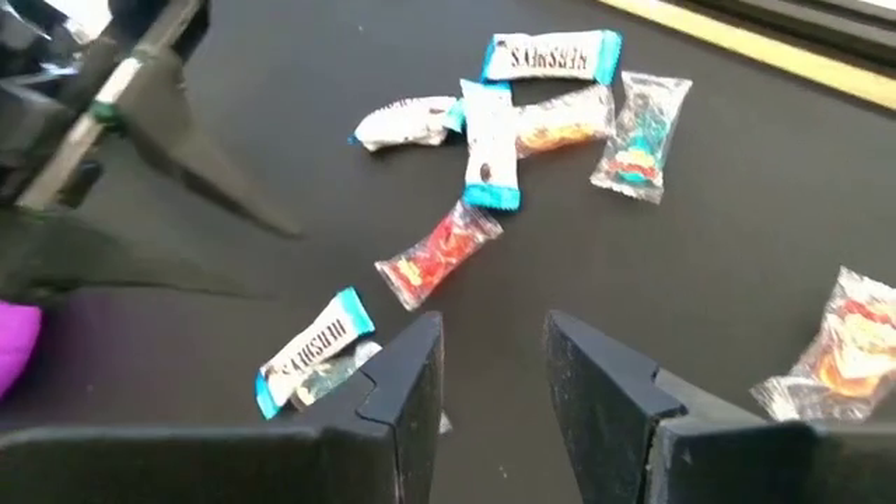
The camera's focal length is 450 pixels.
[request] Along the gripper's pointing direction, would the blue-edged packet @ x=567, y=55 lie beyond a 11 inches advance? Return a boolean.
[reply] False
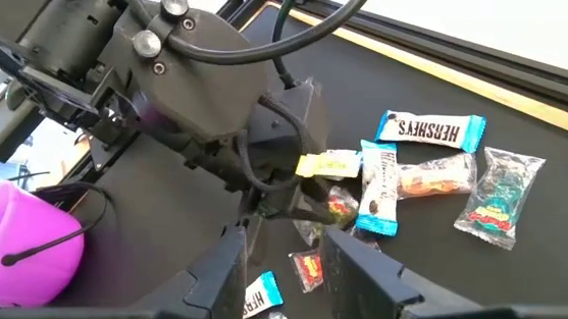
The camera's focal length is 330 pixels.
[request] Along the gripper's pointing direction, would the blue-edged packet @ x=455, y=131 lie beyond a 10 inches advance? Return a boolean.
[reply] False
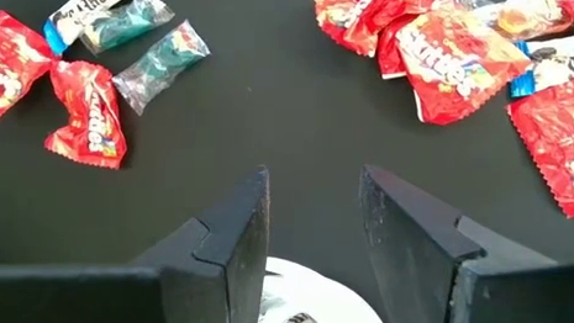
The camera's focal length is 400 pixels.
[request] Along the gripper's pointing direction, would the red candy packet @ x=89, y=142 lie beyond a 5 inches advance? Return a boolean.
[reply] True
